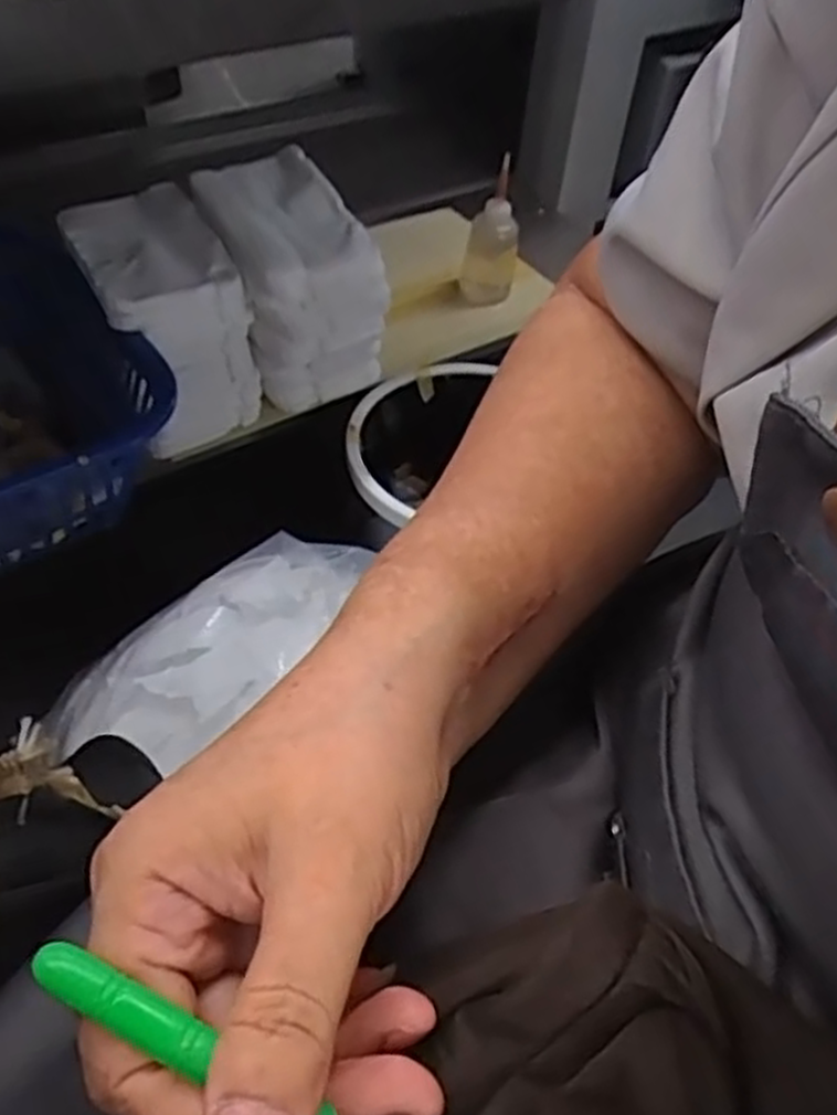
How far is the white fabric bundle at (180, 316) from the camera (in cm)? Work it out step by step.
Endpoints: (124, 196), (223, 438)
Physical size: about 27.4 cm
Size in the image = sqrt((223 - 124)^2 + (438 - 196)^2) = 261 px
Focal length: about 880 px
Distance from the camera = focal length * physical size / size in the image = 880 * 27.4 / 261 = 92.4 cm
